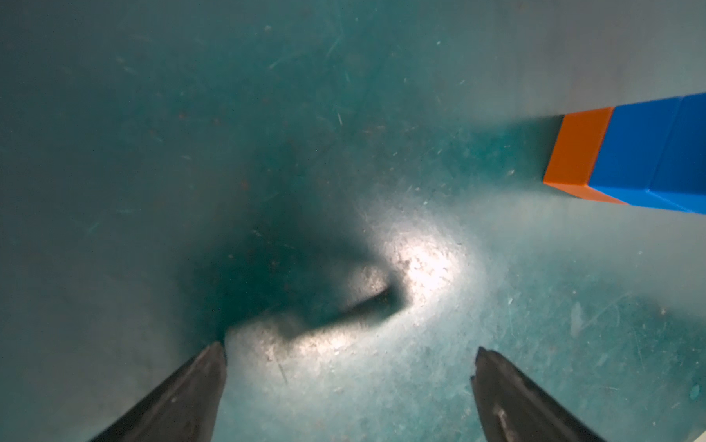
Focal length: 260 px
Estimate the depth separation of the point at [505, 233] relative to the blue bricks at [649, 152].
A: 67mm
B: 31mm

B

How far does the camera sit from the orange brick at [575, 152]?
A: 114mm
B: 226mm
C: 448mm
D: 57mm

A

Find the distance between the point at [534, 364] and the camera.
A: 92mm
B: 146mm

B

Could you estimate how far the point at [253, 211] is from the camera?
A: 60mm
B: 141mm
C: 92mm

C

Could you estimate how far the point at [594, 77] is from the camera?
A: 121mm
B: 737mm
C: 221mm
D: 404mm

A

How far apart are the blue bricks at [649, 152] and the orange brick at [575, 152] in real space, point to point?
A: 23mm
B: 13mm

A

